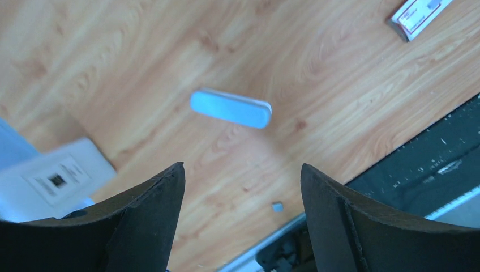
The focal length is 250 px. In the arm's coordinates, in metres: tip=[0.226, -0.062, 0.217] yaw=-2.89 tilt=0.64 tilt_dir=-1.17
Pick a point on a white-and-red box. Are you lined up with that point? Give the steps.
White-and-red box: pixel (419, 18)
Spot straight below the gripper: (256, 120)
Offset right in the picture ~ 0.190 m
Offset up in the picture ~ 0.124 m
Picture right, in the arm's axes = (cos(yaw), sin(yaw)) = (cos(-2.89), sin(-2.89)) = (-0.969, -0.249)
Picture up, in the arm's axes = (-sin(yaw), cos(yaw)) = (0.249, -0.969)
Move = offset right * picture right + offset up * picture up = 0.190 * (-0.969, -0.249) + 0.124 * (0.249, -0.969) = (-0.153, -0.167) m
New position = tip + move = (0.226, -0.062) + (-0.153, -0.167) = (0.073, -0.229) m
Length of the move = sqrt((-0.153)**2 + (-0.167)**2) = 0.226 m
Lined up (within 0.02 m)? 0.226 >= 0.02, so no
